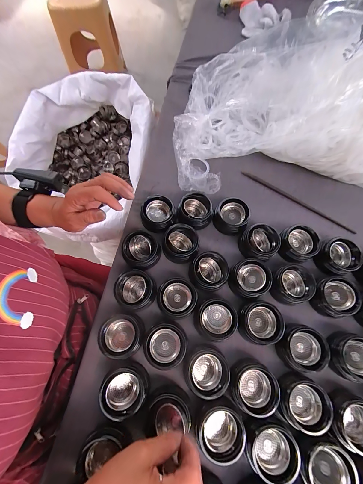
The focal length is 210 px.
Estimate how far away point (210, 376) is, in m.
0.29
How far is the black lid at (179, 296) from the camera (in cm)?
33.9
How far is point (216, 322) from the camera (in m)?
0.31
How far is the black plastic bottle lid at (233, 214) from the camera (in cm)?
38.5
